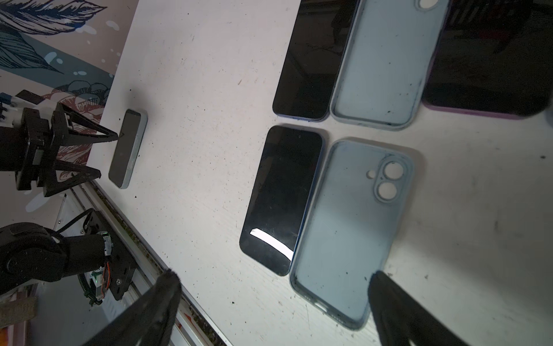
1. Can you estimate how long the blue case located at (352,222) is, in centimeters?
approx. 15.5 cm
2. Determine whether the black phone located at (292,149) or the blue case located at (352,222) is closer to the camera.
the blue case
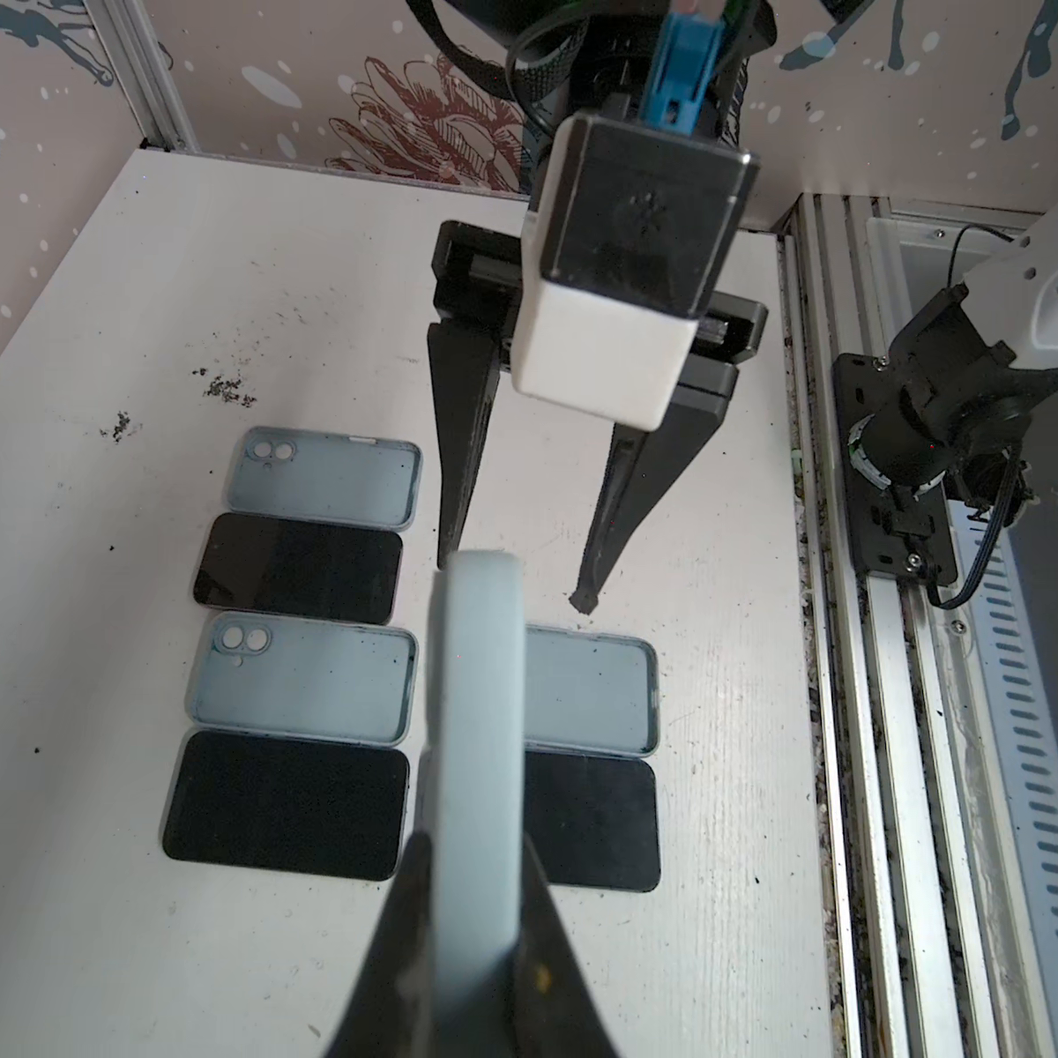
3. Can you estimate how long the phone located at (277,567) is, in centimeters?
approx. 14.7 cm
